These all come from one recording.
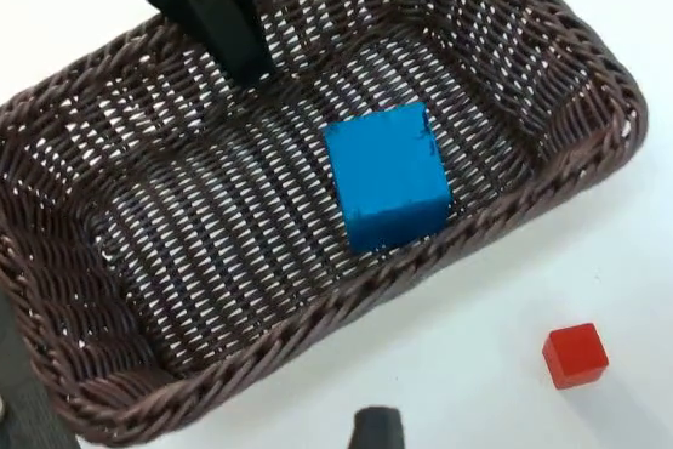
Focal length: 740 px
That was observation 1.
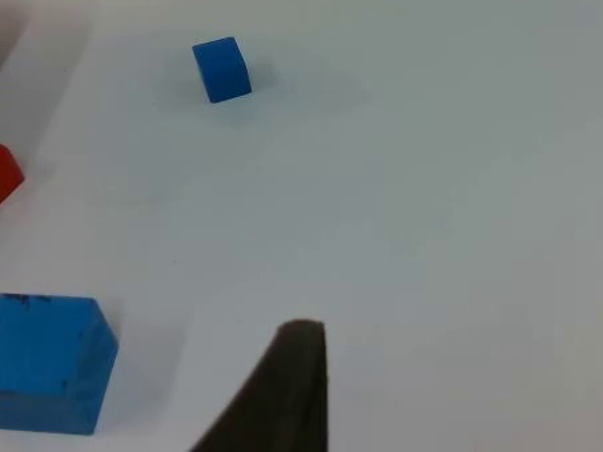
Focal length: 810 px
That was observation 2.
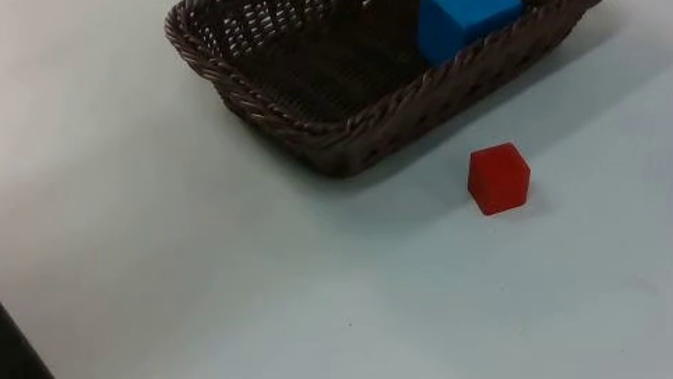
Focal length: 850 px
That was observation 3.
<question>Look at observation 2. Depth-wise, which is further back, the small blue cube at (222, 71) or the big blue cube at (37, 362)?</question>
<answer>It's the small blue cube.</answer>
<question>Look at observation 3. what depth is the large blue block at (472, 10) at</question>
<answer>Somewhere near 0.569 m.</answer>
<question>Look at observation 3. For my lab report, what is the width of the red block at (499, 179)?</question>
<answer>About 0.040 m.</answer>
